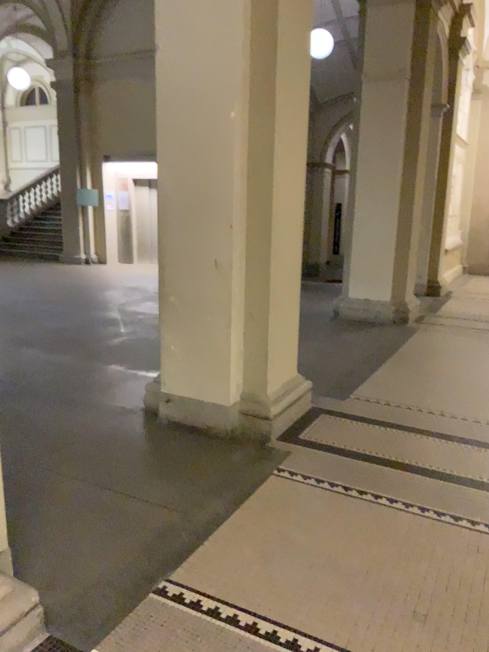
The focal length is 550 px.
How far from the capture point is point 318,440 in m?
3.60

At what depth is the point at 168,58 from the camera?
3.34 metres

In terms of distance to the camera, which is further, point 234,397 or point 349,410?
point 349,410

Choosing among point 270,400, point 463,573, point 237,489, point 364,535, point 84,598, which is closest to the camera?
point 84,598

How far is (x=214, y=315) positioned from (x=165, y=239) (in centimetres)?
60

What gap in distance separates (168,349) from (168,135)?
1.41 metres

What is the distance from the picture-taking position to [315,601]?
211 centimetres

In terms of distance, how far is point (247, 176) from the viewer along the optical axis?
344cm

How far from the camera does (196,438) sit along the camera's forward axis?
3635 mm

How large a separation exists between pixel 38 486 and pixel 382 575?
5.99ft

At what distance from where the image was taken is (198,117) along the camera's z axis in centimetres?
330

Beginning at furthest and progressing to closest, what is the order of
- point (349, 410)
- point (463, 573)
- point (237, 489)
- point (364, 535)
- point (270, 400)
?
point (349, 410) → point (270, 400) → point (237, 489) → point (364, 535) → point (463, 573)

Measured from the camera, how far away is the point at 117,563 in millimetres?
2328

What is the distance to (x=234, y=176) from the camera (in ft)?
11.2

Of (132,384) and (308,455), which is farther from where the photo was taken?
(132,384)

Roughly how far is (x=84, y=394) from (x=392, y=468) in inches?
95.5

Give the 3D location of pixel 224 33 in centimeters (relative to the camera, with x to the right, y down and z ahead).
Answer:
(-13, -171, 321)

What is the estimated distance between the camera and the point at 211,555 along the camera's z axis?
93.4 inches

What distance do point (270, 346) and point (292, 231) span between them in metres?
0.80

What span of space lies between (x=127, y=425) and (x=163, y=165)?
1765 mm

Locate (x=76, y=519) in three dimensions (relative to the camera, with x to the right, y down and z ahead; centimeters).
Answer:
(-82, 95, 265)

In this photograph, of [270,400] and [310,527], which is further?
[270,400]

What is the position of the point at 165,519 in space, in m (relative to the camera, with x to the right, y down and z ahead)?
(-0.39, 0.95, 2.66)
